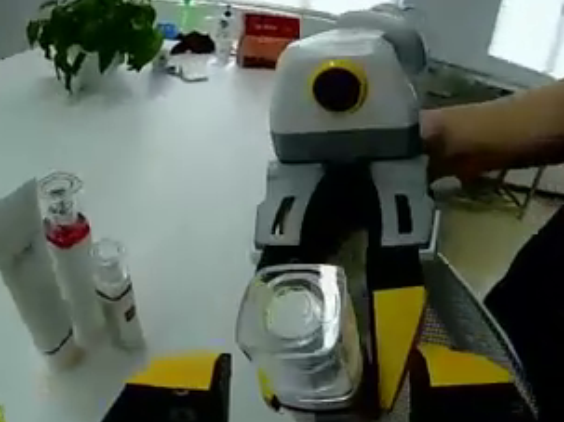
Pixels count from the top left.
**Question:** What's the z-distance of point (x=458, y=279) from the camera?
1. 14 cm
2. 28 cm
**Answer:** 2

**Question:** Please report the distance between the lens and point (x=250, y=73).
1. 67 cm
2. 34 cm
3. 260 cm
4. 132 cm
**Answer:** 4

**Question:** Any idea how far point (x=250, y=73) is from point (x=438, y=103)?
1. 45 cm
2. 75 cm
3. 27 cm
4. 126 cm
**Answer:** 4

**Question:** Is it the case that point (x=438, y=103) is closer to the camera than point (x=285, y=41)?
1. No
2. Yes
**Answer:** 1

